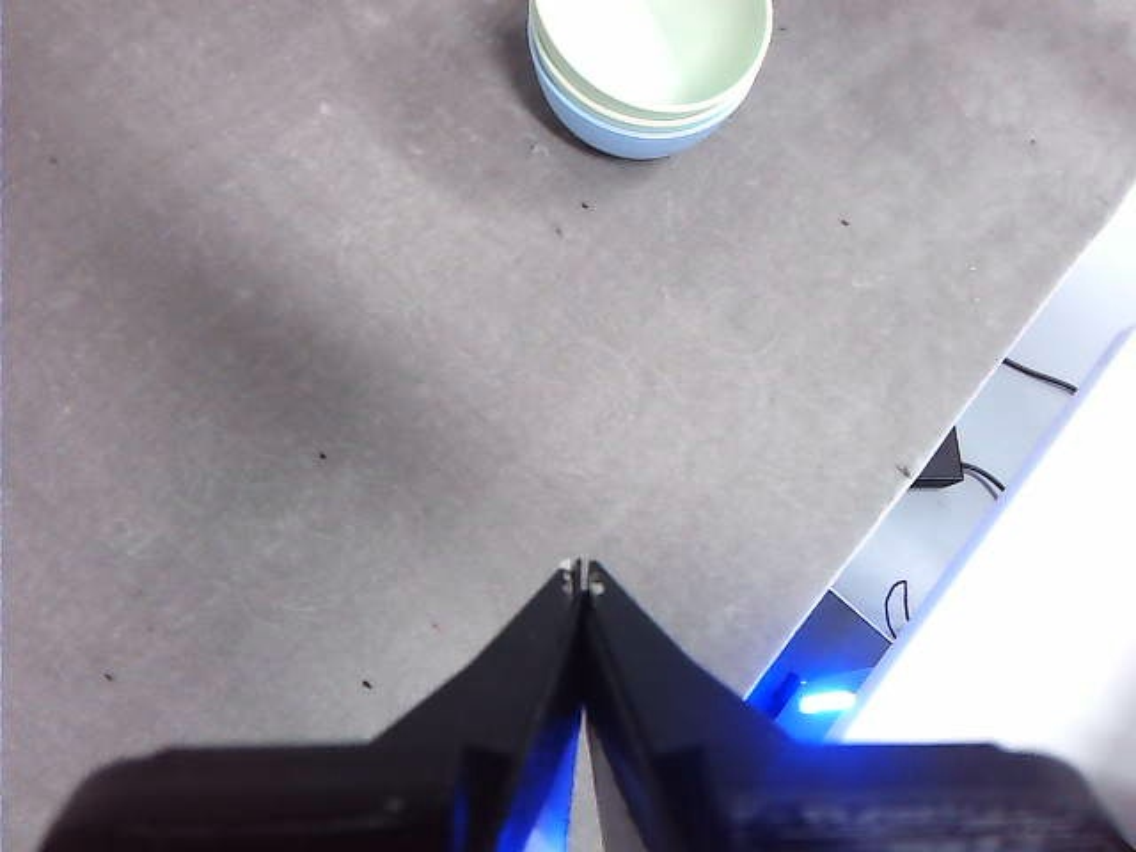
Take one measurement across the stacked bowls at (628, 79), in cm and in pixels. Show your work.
Physical size ~ 12.8 cm
Edge pixels: (536, 79), (755, 79)
Size in the image = 755 - 536 = 219 px
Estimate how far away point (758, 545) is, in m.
0.454
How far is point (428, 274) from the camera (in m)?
0.478
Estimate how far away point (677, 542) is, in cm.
44.9
